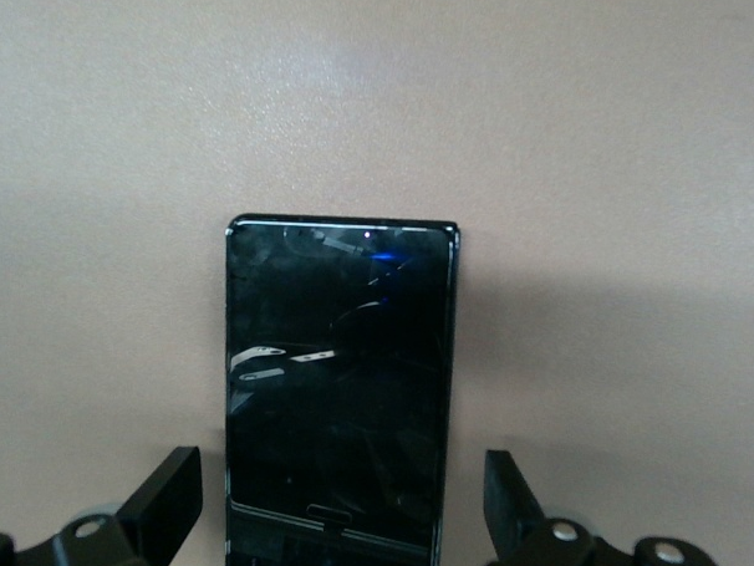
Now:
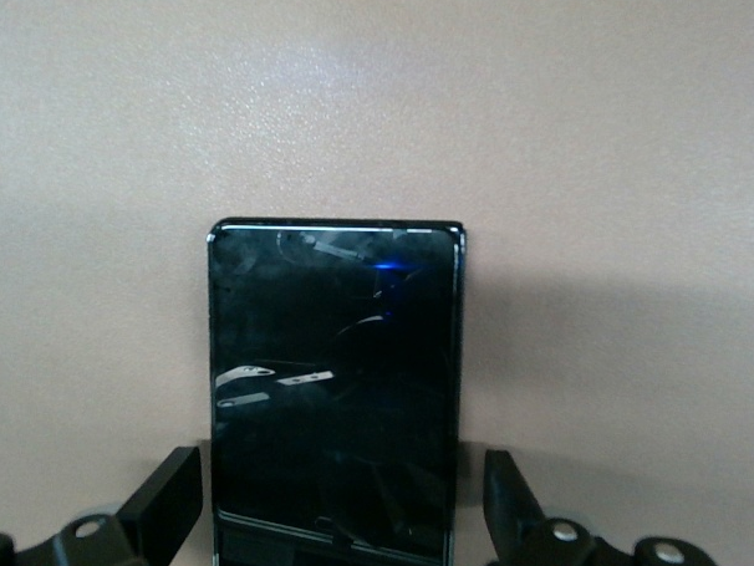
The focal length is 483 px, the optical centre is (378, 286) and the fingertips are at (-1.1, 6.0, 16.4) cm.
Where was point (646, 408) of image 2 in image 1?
[619, 393]
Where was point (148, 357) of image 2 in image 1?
[168, 339]
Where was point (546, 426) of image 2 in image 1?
[530, 408]
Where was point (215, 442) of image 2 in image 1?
[230, 416]
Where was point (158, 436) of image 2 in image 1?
[175, 412]
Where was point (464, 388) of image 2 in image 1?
[455, 373]
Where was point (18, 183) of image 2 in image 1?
[50, 177]
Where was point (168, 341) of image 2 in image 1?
[186, 325]
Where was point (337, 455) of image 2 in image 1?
[336, 429]
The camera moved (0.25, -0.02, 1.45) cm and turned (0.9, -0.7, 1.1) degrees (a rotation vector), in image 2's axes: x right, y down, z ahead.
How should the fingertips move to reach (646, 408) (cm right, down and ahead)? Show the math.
Same point in image 1: (619, 393)
Lens distortion: small
Without the rotation = (619, 393) rotated by (-0.9, 0.7, -1.1) degrees = (629, 397)
Shift in x = 629 - 646 = -17 px
Pixels from centre = 629 - 378 = 251 px
Depth = (focal length * move right - pixels from centre * move ahead) / shift = (483 * 0.25 - 251 * 1.45) / (-17) = (120.75 - 363.95) / (-17) = -243.2 / (-17) = 14.3 cm
Right of the camera = (x - centre x) * depth / focal length = (646 - 378) * 14.3 / 483 = 7.9 cm
Down from the camera = (y - centre y) * depth / focal length = (408 - 286) * 14.3 / 483 = 3.6 cm
From the fingertips = (right, down, depth) - fingertips = (7.9, 3.6, 14.3) - (-1.1, 6.0, 16.4) = (9.0, -2.4, -2.1) cm
Between the fingers? no
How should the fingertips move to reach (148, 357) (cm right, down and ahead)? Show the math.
Same point in image 1: (168, 339)
Lens distortion: small
Without the rotation = (168, 339) rotated by (-0.9, 0.7, -1.1) degrees = (176, 350)
Shift in x = 176 - 148 = 28 px
Pixels from centre = 176 - 378 = -202 px
Depth = (focal length * move right - pixels from centre * move ahead) / shift = (483 * 0.25 - (-202) * 1.45) / 28 = (120.75 - (-292.9)) / 28 = 413.65 / 28 = 14.8 cm
Right of the camera = (x - centre x) * depth / focal length = (148 - 378) * 14.8 / 483 = -7.0 cm
Down from the camera = (y - centre y) * depth / focal length = (357 - 286) * 14.8 / 483 = 2.2 cm
From the fingertips = (right, down, depth) - fingertips = (-7.0, 2.2, 14.8) - (-1.1, 6.0, 16.4) = (-5.9, -3.8, -1.6) cm
Between the fingers? no
